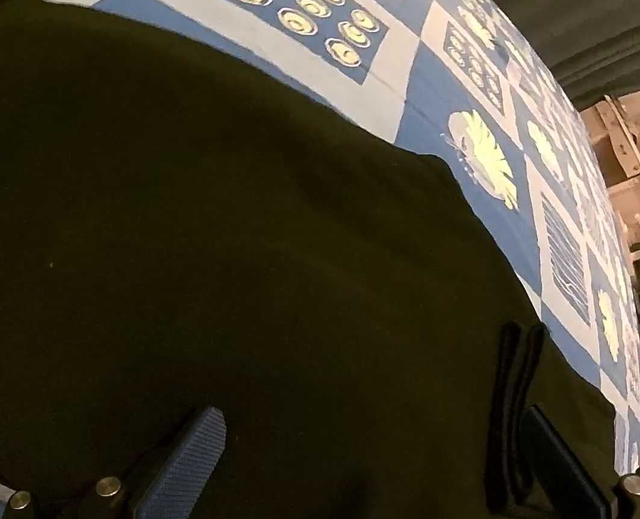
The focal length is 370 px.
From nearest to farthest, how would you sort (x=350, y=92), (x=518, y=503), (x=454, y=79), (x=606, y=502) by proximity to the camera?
(x=606, y=502) < (x=518, y=503) < (x=350, y=92) < (x=454, y=79)

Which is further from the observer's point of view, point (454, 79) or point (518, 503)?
point (454, 79)

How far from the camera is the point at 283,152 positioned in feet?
0.572

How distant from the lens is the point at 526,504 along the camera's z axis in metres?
0.184

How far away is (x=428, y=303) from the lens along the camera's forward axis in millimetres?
202

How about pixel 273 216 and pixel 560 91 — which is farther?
pixel 560 91

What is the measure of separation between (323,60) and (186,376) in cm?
24.2

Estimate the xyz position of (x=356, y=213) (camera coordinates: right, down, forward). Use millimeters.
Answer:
(19, -24, 192)

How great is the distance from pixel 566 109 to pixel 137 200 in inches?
58.72

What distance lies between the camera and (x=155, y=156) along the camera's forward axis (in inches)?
5.32

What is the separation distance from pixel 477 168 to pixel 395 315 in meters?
0.233

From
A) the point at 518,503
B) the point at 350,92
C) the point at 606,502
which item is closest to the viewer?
the point at 606,502

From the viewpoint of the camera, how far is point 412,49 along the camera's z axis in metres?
0.367

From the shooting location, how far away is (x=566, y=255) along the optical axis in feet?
1.475

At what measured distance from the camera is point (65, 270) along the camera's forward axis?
0.337ft

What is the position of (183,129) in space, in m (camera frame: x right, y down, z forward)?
(-0.059, -0.056, 0.145)

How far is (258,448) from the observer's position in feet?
0.392

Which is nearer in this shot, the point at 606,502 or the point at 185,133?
the point at 606,502

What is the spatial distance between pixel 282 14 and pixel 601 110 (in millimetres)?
3223

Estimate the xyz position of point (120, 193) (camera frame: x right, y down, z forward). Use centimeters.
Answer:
(-7.5, -2.6, 12.3)

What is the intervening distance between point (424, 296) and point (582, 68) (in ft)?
10.986

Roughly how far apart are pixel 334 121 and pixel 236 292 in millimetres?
114

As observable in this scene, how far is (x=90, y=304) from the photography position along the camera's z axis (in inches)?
4.12
